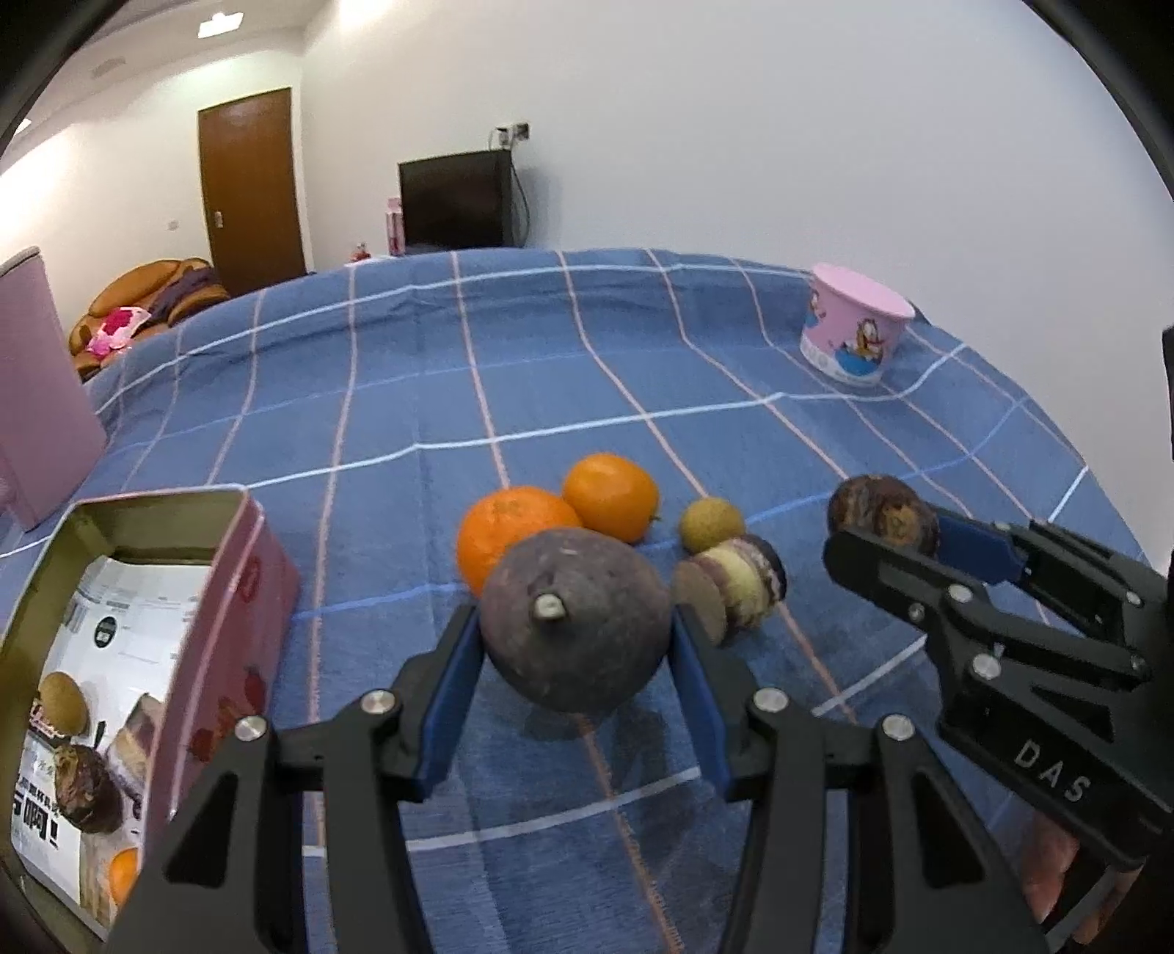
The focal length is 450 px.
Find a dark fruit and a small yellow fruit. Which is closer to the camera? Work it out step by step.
Dark fruit: pixel (577, 614), depth ≈ 9.4 cm
Small yellow fruit: pixel (711, 521), depth ≈ 17.0 cm
Depths: 9.4 < 17.0
Closer to the camera: dark fruit
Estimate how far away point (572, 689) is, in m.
0.095
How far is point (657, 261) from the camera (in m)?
0.359
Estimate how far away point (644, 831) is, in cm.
10.3
